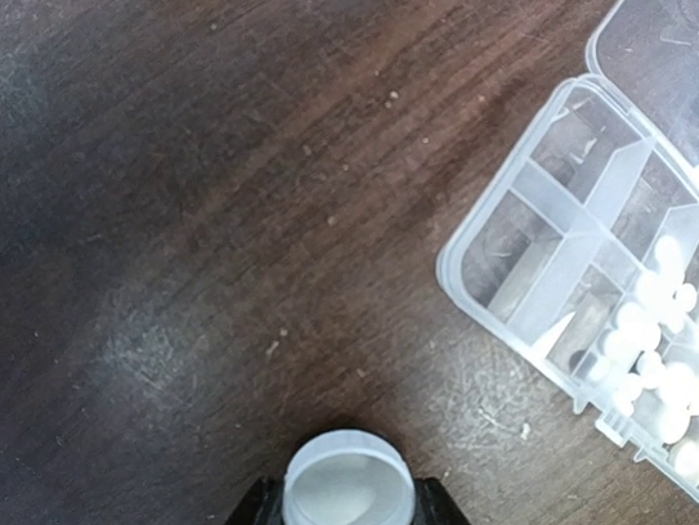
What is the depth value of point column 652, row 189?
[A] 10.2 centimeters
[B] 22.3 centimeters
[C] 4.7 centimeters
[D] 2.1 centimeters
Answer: A
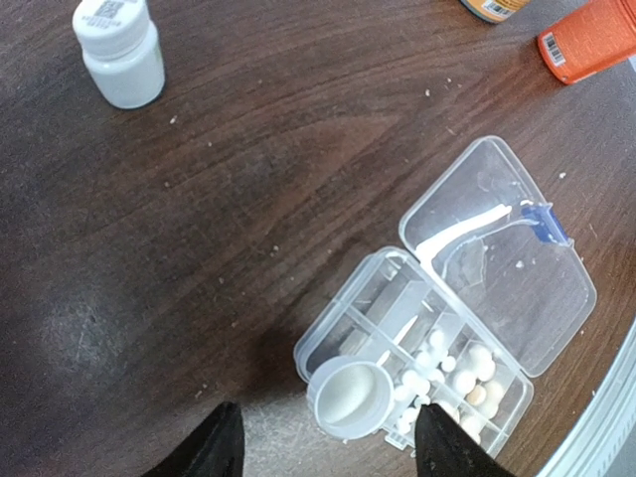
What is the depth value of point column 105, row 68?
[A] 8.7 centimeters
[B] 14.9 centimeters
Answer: A
